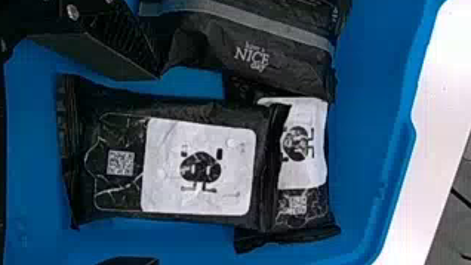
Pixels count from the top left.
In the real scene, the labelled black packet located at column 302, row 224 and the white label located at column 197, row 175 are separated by 8.9 centimetres, point to point.
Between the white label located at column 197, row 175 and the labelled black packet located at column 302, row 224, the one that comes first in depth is the white label.
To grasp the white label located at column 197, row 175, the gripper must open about 6.5 centimetres.
